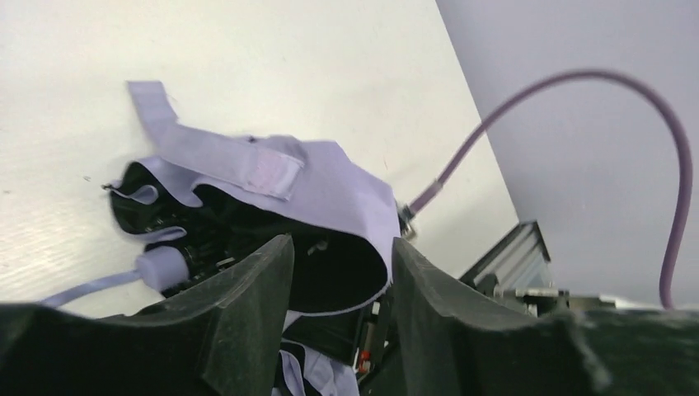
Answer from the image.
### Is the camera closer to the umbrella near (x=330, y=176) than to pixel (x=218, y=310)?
Nope

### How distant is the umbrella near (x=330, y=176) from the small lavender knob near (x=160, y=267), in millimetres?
Best guess: 160 mm.

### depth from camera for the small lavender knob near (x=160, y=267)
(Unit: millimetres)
I'd say 276 mm.

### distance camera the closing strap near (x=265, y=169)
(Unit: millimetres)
242 mm or so.

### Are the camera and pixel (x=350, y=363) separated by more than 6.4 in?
Yep

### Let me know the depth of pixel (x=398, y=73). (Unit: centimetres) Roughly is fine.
57 cm.

